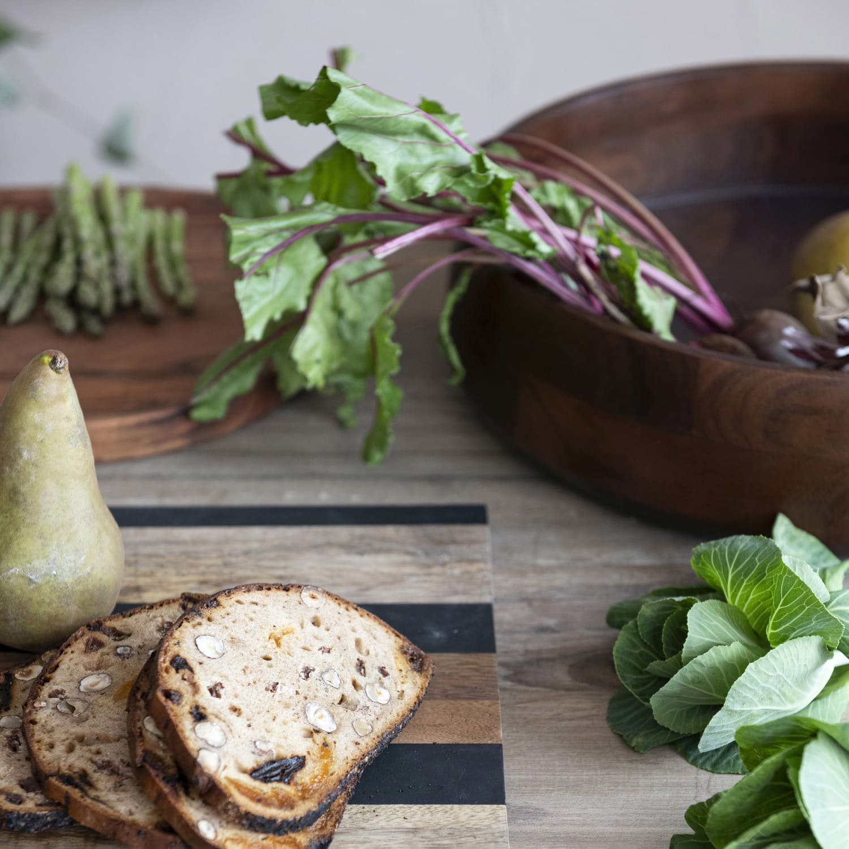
farther item, the beet greens vs the sliced toasted bread at (283, 699) = The beet greens.
the asparagus spear at (89, 238) depth value = 970 millimetres.
closest between the point at (127, 458) and the point at (703, 106) = The point at (127, 458).
less depth (the point at (98, 369) vs the point at (361, 706)) = The point at (361, 706).
true distance the beet greens at (412, 205) to the asparagus spear at (89, 238) = 268 millimetres.
distance from the point at (127, 458) to the sliced toasted bread at (283, 699) = 259 millimetres.
the point at (703, 106) distance from the point at (98, 369) = 451 millimetres.
